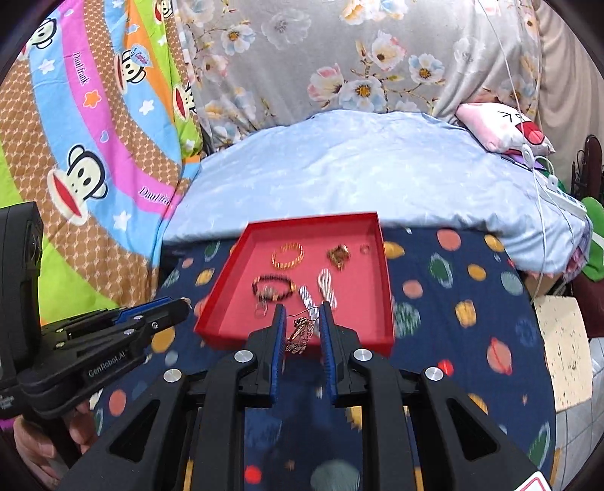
viewer distance to the surface at column 333, row 216: 40.1 centimetres
viewer distance to the red tray at column 221, row 298: 33.4 centimetres
viewer distance to the surface at column 350, row 287: 33.5 centimetres
viewer distance to the surface at column 323, row 244: 41.7 centimetres
viewer distance to the surface at column 345, row 78: 81.6 centimetres
